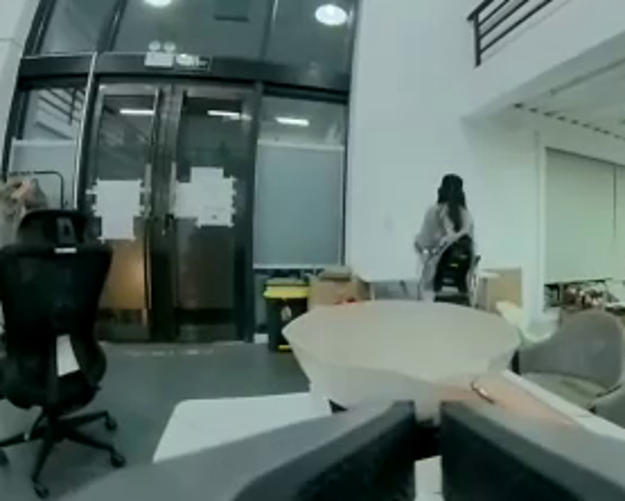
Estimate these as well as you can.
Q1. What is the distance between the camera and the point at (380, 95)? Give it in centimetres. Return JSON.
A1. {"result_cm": 301.5}

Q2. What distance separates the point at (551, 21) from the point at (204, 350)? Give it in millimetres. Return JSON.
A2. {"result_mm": 3867}

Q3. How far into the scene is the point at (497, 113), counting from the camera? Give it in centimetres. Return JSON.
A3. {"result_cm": 305.9}

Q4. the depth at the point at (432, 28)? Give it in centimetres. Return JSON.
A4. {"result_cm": 296.9}

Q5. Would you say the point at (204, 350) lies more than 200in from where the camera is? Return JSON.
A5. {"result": false}

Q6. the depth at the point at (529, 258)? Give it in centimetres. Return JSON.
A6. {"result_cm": 318.8}

